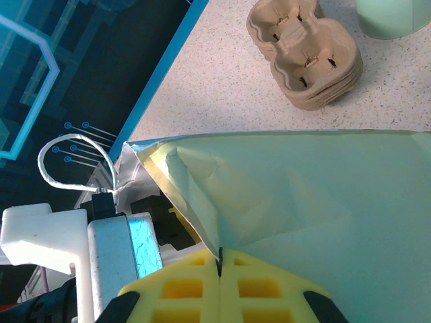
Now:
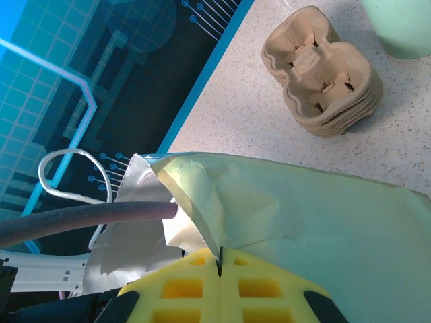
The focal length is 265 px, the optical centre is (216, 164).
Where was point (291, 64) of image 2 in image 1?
[275, 36]
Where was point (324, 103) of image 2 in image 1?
[308, 78]
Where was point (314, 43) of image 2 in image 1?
[298, 16]
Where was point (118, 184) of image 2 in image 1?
[85, 155]
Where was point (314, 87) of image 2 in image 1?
[298, 62]
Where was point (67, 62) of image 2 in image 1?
[20, 15]
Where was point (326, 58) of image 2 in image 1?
[312, 34]
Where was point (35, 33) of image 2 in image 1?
out of view
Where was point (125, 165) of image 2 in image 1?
[92, 135]
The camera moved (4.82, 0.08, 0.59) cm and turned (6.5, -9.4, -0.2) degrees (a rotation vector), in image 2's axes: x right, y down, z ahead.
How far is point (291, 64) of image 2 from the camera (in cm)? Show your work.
In image 1: (275, 36)
Lens distortion: small
Corrected for the turn = (275, 36) rotated by (-6.5, 9.4, 0.2) degrees = (319, 66)
Parallax in x = 319 − 291 = 28 px
Pixels from centre = 319 − 216 = 103 px
Depth = (focal length × move right − pixels from centre × move ahead) ÷ parallax = (265 × 4.82 − 103 × 0.59) ÷ 28 = (1277.3 − 60.77) ÷ 28 = 1216.53 ÷ 28 = 43.4 cm
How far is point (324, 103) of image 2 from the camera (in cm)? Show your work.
In image 1: (308, 78)
Lens distortion: small
Corrected for the turn = (308, 78) rotated by (-6.5, 9.4, 0.2) degrees = (357, 106)
Parallax in x = 357 − 324 = 33 px
Pixels from centre = 357 − 216 = 141 px
Depth = (focal length × move right − pixels from centre × move ahead) ÷ parallax = (265 × 4.82 − 141 × 0.59) ÷ 33 = (1277.3 − 83.19) ÷ 33 = 1194.11 ÷ 33 = 36.2 cm
